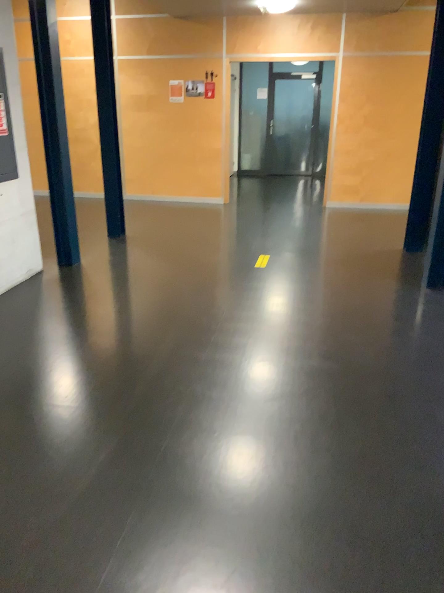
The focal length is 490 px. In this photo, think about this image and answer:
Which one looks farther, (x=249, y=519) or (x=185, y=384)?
(x=185, y=384)

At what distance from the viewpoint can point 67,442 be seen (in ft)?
7.05

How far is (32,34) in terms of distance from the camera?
155 inches

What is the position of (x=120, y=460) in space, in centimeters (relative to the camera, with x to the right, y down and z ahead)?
(-42, 71, 205)

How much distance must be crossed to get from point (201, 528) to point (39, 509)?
0.60m

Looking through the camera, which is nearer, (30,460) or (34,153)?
(30,460)

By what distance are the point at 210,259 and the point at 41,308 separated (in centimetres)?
159

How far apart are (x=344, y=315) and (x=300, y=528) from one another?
197 cm

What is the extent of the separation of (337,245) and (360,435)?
9.94ft

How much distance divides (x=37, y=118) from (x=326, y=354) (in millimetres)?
3086

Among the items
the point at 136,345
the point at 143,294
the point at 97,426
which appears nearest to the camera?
the point at 97,426

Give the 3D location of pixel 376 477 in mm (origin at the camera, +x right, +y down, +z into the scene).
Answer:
(630, 755, 1981)

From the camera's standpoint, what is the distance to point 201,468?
78.7 inches

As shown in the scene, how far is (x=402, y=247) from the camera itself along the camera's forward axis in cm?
473

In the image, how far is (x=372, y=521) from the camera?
69.5 inches

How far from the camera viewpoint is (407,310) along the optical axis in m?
3.52

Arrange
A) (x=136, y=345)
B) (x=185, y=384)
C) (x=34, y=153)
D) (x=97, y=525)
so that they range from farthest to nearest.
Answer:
(x=34, y=153) → (x=136, y=345) → (x=185, y=384) → (x=97, y=525)

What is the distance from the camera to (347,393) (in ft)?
8.43

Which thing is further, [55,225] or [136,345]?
[55,225]

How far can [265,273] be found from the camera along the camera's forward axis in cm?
429

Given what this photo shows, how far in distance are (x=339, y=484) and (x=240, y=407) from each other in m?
0.64

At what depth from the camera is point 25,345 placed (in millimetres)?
3094

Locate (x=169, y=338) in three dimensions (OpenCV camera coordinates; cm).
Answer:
(-34, 31, 319)
